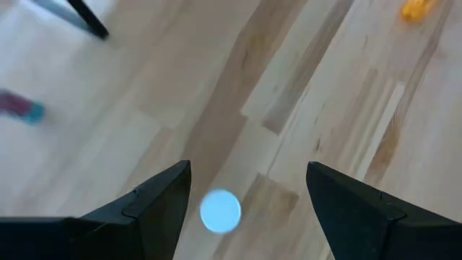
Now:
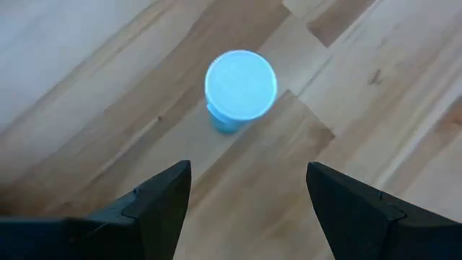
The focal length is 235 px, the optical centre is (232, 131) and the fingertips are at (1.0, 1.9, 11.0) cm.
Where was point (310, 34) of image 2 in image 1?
[264, 128]
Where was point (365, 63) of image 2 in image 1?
[308, 137]
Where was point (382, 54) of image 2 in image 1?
[318, 127]
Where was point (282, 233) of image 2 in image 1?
out of view
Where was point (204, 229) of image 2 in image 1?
out of view
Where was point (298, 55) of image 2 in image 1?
[259, 146]
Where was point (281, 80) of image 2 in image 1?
[252, 167]
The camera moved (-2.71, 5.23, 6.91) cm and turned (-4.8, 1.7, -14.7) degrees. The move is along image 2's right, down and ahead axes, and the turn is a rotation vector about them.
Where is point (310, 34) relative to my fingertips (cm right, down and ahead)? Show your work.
In image 1: (264, 128)
Lens distortion: small
Corrected for the turn = (264, 128) rotated by (4.8, -1.7, 14.7) degrees = (259, 116)
Disparity in y = 116 - 34 = 82 px
Pixels from centre = 116 - 131 = -15 px
Depth = (focal length * move down - pixels from centre * move ahead) / disparity = (235 * 5.23 - (-15) * 6.91) / 82 = (1229.05 - (-103.65)) / 82 = 1332.7 / 82 = 16.3 cm
Right of the camera = (x - centre x) * depth / focal length = (310 - 232) * 16.3 / 235 = 5.4 cm
Down from the camera = (y - centre y) * depth / focal length = (34 - 131) * 16.3 / 235 = -6.7 cm
From the fingertips = (right, down, depth) - fingertips = (5.4, -6.7, 16.3) - (1.0, 1.9, 11.0) = (4.4, -8.6, 5.3) cm
Is that point where the fingertips would close? no
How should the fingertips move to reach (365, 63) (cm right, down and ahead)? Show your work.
In image 1: (308, 137)
Lens distortion: small
Corrected for the turn = (308, 137) rotated by (4.8, -1.7, 14.7) degrees = (299, 136)
Disparity in y = 136 - 63 = 73 px
Pixels from centre = 136 - 131 = 5 px
Depth = (focal length * move down - pixels from centre * move ahead) / disparity = (235 * 5.23 - 5 * 6.91) / 73 = (1229.05 - 34.55) / 73 = 1194.5 / 73 = 16.4 cm
Right of the camera ~ 9.4 cm
Down from the camera ~ -4.9 cm
From the fingertips = (right, down, depth) - fingertips = (9.4, -4.9, 16.4) - (1.0, 1.9, 11.0) = (8.4, -6.8, 5.4) cm
Is that point where the fingertips would close? no
